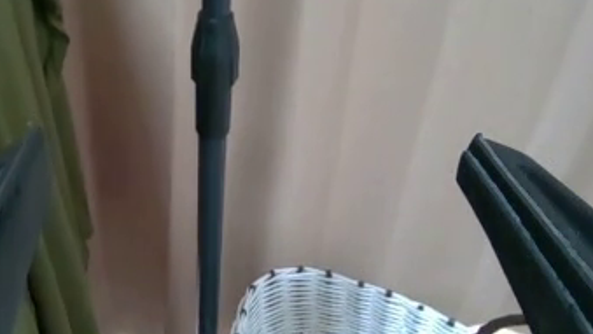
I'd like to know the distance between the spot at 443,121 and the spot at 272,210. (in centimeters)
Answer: 29.1
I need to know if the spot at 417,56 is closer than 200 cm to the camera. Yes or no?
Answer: Yes
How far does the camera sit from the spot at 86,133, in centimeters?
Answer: 71.2
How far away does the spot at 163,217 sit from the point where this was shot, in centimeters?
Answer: 84.4
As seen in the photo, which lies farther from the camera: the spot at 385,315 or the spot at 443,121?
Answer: spot at 443,121
